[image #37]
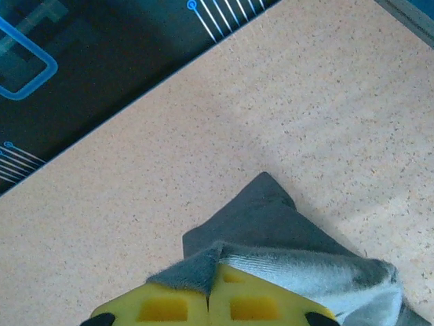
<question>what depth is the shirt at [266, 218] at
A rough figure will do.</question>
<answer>40 centimeters.</answer>
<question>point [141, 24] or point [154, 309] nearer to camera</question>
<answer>Point [154, 309].</answer>
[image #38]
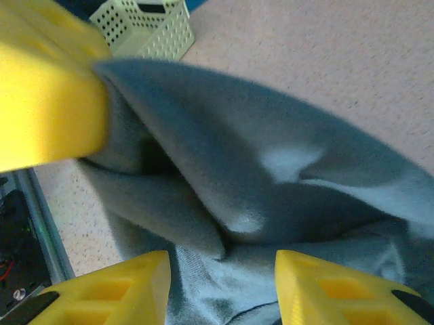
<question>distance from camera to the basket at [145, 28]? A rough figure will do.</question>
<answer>58 centimeters.</answer>
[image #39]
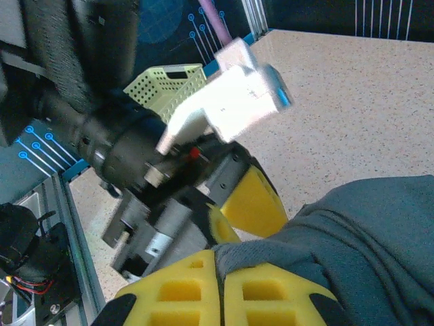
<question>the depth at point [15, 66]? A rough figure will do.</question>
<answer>15 centimeters.</answer>
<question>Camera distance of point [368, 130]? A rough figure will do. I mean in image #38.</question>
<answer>33 centimeters.</answer>
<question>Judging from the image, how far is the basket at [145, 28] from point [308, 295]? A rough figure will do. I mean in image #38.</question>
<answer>65 centimeters.</answer>
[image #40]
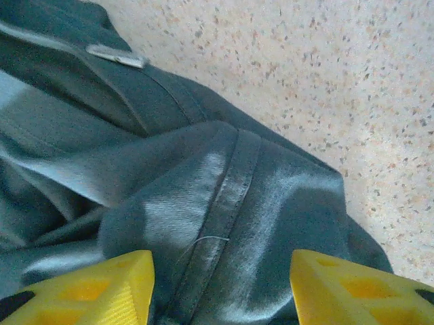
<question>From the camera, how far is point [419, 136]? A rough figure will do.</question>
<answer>16 centimeters.</answer>
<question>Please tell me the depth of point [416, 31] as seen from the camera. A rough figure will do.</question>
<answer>16 centimeters.</answer>
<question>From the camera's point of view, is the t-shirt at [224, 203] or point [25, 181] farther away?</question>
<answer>Point [25, 181].</answer>
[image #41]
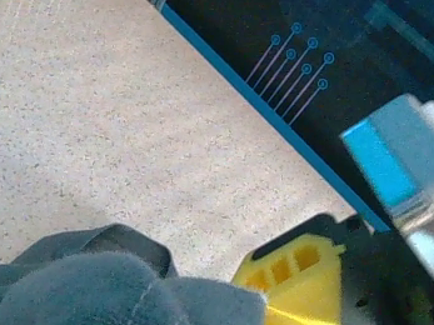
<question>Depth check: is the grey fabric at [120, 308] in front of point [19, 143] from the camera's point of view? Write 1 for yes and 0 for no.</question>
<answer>1</answer>
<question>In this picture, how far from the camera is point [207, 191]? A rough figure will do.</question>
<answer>61 centimeters.</answer>
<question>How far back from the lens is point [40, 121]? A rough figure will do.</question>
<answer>55 centimeters.</answer>
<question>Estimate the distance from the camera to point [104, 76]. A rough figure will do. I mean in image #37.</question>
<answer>61 centimeters.</answer>
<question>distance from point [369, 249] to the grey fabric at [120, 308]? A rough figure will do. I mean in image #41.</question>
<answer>13 centimeters.</answer>
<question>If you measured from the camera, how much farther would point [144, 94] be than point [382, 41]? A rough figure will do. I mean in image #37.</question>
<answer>20 centimeters.</answer>
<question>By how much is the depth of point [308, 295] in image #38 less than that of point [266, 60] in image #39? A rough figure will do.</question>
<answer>60 centimeters.</answer>
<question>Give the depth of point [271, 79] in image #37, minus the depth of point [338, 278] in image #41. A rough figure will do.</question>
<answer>32 centimeters.</answer>
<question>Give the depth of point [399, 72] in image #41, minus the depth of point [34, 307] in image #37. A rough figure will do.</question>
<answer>16 centimeters.</answer>
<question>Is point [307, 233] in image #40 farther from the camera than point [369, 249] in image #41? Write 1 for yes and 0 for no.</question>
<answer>0</answer>
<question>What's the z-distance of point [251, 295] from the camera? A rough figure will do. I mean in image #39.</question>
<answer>7 centimeters.</answer>
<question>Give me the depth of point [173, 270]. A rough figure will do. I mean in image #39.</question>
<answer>8 centimeters.</answer>
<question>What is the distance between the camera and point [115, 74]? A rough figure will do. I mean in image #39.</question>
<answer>15 centimeters.</answer>
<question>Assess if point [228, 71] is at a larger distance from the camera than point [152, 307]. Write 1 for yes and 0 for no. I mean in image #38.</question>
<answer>1</answer>
